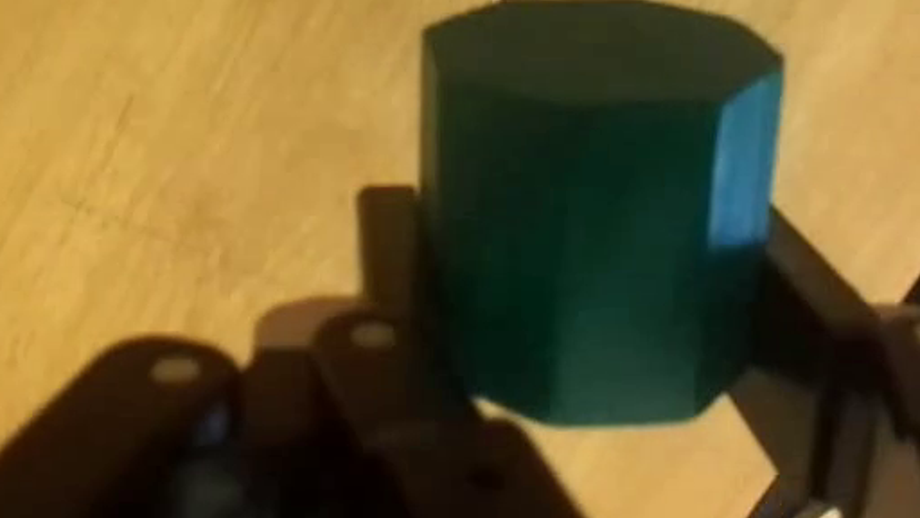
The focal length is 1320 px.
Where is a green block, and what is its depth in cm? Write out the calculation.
Location: (590, 240)
Opposite edges: (423, 205), (771, 219)
Apparent size = √((771 - 423)² + (219 - 205)²) = 348 px
Real size ≈ 3.7 cm
Depth = focal length · real size / apparent size = 1320 · 3.7 / 348 = 14.0 cm
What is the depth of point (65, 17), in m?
0.248
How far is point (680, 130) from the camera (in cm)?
12.8
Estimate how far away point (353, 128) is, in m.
0.277
